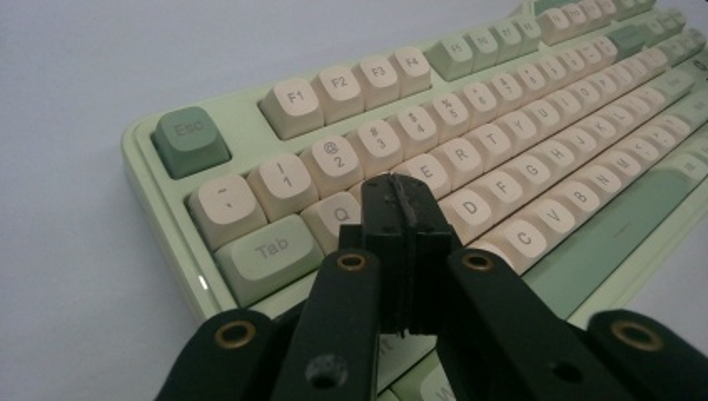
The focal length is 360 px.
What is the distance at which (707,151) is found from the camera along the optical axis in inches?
7.05

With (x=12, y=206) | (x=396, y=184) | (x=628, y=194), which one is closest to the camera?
(x=396, y=184)

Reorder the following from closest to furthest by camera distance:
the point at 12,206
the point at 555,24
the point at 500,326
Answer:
the point at 500,326 < the point at 12,206 < the point at 555,24

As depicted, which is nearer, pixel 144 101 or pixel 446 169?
pixel 446 169

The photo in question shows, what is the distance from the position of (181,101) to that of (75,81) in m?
0.046

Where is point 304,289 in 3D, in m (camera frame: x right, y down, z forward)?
(-0.014, 0.025, 0.100)

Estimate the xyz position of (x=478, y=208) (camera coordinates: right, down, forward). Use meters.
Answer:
(0.043, 0.002, 0.127)

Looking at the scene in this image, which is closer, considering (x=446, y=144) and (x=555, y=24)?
(x=446, y=144)

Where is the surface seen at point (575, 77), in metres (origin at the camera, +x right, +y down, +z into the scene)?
(0.116, -0.065, 0.189)

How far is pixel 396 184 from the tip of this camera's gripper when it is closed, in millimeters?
16

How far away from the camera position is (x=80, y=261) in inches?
4.72

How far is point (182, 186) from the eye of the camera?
11.0cm

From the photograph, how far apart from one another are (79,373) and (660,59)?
0.318m

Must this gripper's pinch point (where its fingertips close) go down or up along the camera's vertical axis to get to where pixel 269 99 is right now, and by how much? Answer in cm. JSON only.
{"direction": "up", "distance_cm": 3.8}

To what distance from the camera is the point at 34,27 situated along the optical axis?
0.173 metres

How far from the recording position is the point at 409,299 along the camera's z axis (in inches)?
3.10

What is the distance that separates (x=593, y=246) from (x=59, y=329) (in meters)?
0.179

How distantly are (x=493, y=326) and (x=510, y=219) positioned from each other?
0.086 meters

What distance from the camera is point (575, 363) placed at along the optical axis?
0.048 meters

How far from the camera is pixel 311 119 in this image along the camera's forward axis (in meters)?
0.129

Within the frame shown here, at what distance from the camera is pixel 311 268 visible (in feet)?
0.349

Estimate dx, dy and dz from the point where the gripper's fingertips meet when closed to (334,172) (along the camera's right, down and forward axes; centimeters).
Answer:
(-1.6, -1.1, 0.6)

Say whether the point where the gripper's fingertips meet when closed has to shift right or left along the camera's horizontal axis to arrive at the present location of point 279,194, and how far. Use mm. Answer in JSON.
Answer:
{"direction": "left", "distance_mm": 32}

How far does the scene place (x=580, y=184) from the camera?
14.5 centimetres

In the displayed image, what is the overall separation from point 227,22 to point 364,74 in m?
0.113

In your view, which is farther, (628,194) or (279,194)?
(628,194)
